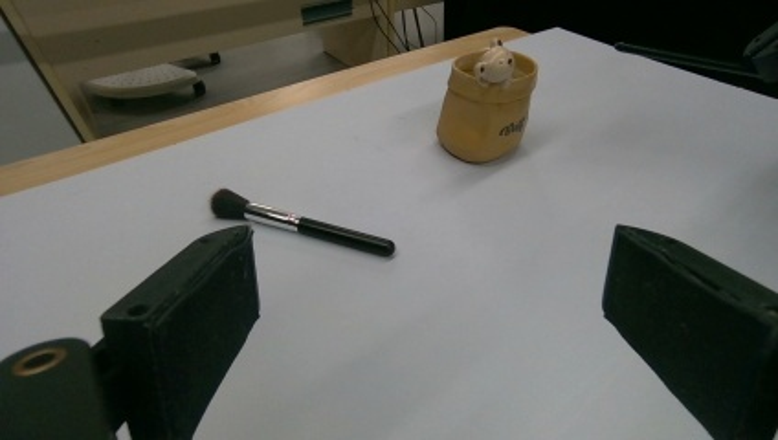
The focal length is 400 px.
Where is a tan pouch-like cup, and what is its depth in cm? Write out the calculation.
Position in the image: (487, 110)
Opposite edges: (473, 161), (502, 40)
Size in the image = √((502 - 473)² + (161 - 40)²) = 124 px
Real size ≈ 10.1 cm
Distance from the camera = focal length × real size / size in the image = 400 × 10.1 / 124 = 32.6 cm
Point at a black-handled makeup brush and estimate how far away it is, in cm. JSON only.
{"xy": [303, 222], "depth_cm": 29.6}
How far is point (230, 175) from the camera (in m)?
0.355
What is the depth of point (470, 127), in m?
0.346
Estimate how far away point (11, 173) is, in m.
0.387
